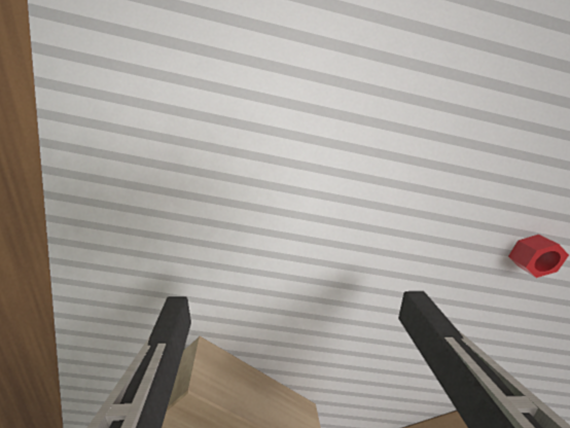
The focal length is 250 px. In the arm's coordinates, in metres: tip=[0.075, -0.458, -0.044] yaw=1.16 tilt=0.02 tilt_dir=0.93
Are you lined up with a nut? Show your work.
Nut: pixel (532, 250)
Going straight down, the gripper lands at: (285, 264)
Error right in the image ≈ 0.087 m
Error up in the image ≈ 0.006 m
Image right, in the arm's axes = (cos(yaw), sin(yaw)) = (cos(1.16), sin(1.16)) = (0.399, 0.917)
Image up, in the arm's axes = (-sin(yaw), cos(yaw)) = (-0.917, 0.399)
Move = error right × image right + error up × image up = 0.087 × (0.399, 0.917) + 0.006 × (-0.917, 0.399) = (0.029, 0.082) m
New position = tip + move = (0.075, -0.458) + (0.029, 0.082) = (0.104, -0.376) m
Distance to move = √(0.029² + 0.082²) = 0.087 m
Lined up (within 0.02 m)? 0.087 ≥ 0.02, so no
